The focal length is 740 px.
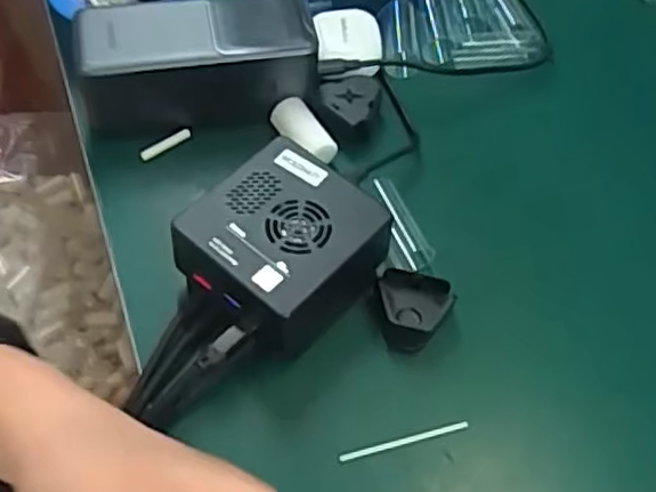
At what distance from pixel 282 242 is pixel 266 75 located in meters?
0.121

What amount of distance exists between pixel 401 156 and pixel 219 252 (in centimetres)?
13.2

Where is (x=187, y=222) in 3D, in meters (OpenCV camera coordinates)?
(-0.063, -0.010, 0.327)

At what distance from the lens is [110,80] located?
38.8 cm

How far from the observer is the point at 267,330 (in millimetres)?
341

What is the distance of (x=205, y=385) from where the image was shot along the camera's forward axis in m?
0.336

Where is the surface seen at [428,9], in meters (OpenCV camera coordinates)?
(0.063, -0.152, 0.484)

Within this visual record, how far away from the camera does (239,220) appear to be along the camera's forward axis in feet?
1.092

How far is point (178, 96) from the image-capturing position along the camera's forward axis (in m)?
0.406

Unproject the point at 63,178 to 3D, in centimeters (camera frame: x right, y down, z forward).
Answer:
(-38.2, -9.6, 105.3)

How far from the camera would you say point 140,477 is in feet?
0.662

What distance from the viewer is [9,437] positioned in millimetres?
216

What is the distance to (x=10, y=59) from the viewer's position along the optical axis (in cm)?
126.6

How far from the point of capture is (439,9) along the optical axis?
504mm
